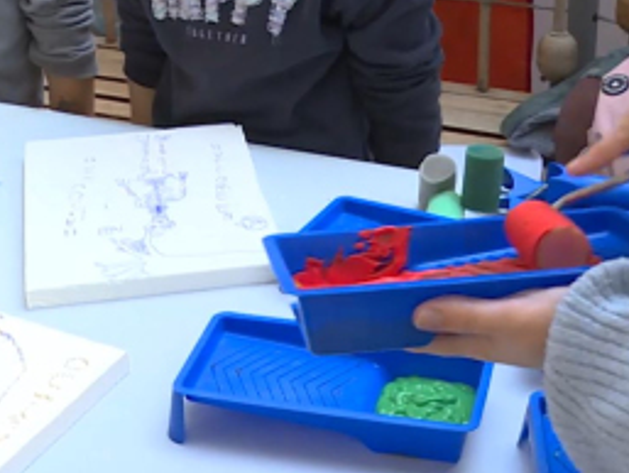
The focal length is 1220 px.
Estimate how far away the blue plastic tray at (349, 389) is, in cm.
82.6
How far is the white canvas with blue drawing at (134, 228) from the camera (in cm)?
105.7
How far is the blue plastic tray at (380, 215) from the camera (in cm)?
99.6
